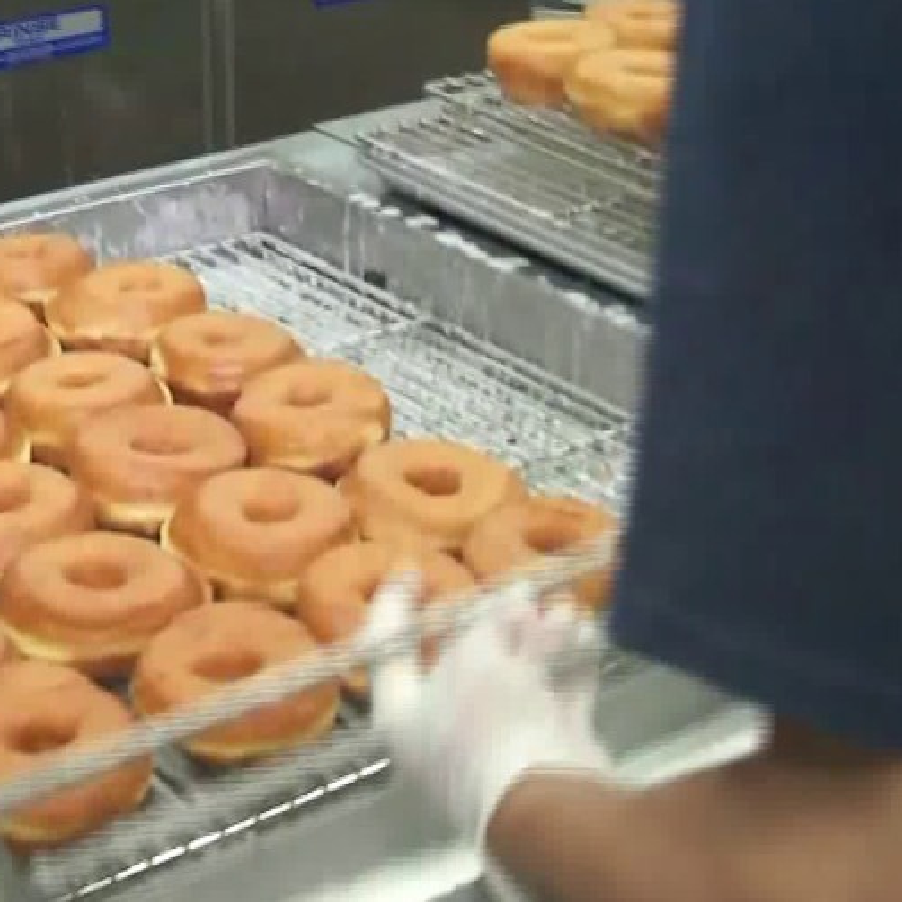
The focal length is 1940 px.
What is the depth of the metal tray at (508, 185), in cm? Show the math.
Edges: (357, 134), (651, 272)
True size ≈ 26.7 cm
Size in the image = √((651 − 357)² + (272 − 134)²) = 325 px
Depth = focal length × true size ÷ size in the image = 1940 × 26.7 ÷ 325 = 159.4 cm
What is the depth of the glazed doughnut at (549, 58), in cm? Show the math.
Edges: (487, 44), (611, 44)
True size ≈ 10.7 cm
Size in the image = 611 − 487 = 124 px
Depth = focal length × true size ÷ size in the image = 1940 × 10.7 ÷ 124 = 167.4 cm
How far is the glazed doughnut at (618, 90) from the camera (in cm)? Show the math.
Edges: (563, 88), (672, 88)
True size ≈ 8.8 cm
Size in the image = 672 − 563 = 109 px
Depth = focal length × true size ÷ size in the image = 1940 × 8.8 ÷ 109 = 156.6 cm
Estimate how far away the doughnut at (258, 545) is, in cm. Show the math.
Edges: (320, 479), (216, 590)
True size ≈ 9.8 cm
Size in the image = √((320 − 216)² + (590 − 479)²) = 152 px
Depth = focal length × true size ÷ size in the image = 1940 × 9.8 ÷ 152 = 125.1 cm
